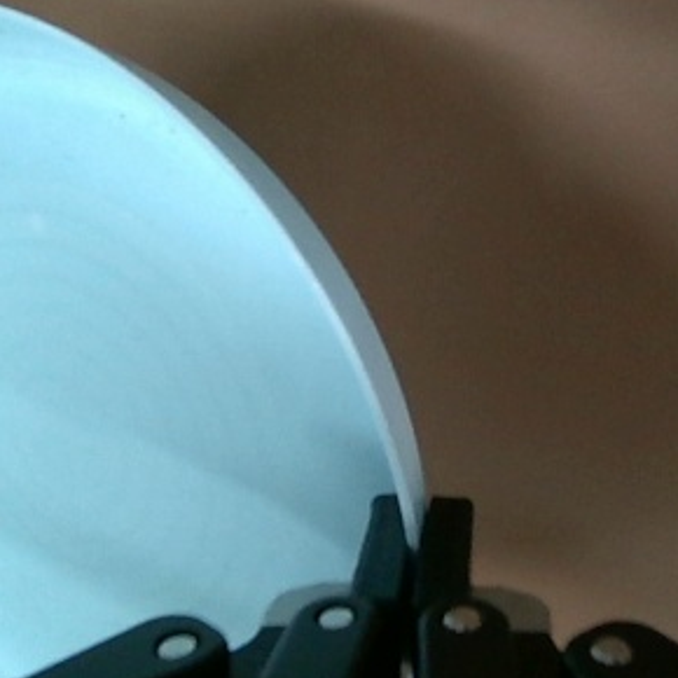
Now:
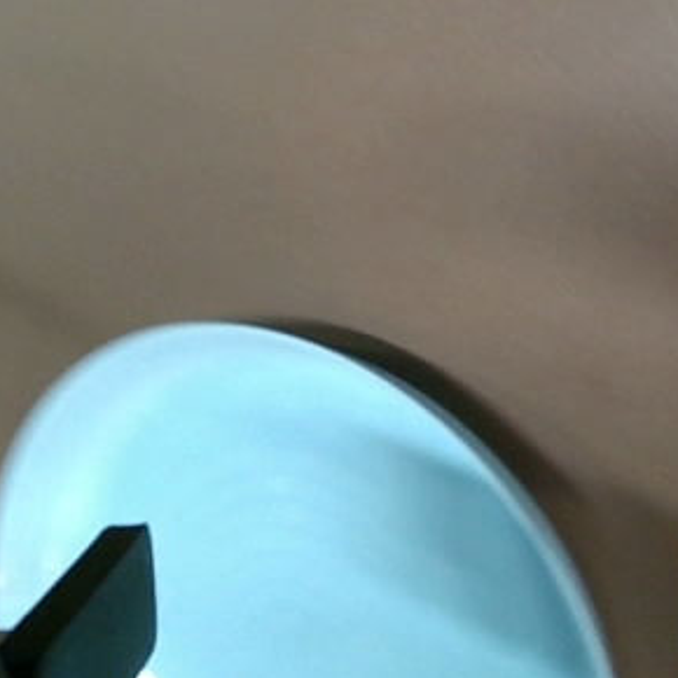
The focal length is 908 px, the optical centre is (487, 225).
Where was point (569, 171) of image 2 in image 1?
out of view
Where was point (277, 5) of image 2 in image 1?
out of view
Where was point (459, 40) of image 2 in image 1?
out of view
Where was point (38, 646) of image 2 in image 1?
on the gripper
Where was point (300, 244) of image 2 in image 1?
out of view
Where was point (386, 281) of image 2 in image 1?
out of view
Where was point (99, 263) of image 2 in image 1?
out of view
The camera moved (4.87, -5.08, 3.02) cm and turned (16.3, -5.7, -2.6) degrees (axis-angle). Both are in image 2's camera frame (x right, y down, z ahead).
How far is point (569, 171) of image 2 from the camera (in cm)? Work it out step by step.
In image 1: out of view, so can't triangulate
Estimated depth ~ 18.9 cm
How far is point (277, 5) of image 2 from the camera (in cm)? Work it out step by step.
In image 1: out of view, so can't triangulate
Estimated depth ~ 21.6 cm
